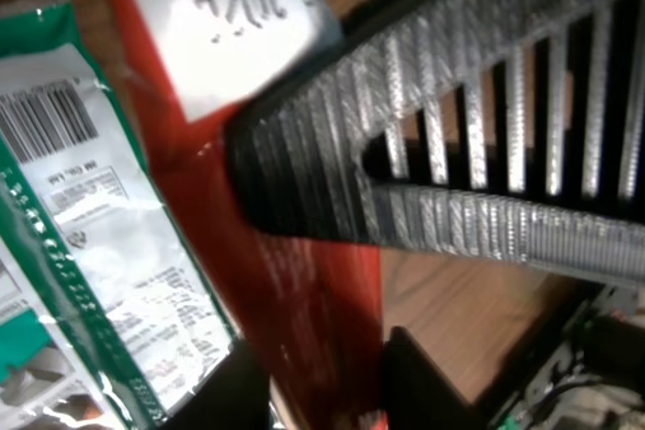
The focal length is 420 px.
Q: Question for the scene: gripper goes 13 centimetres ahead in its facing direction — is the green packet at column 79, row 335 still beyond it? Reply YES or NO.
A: NO.
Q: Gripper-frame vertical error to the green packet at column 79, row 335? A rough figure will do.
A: Down: 8 centimetres.
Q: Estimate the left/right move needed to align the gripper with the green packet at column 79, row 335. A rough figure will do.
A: Left: 13 centimetres.
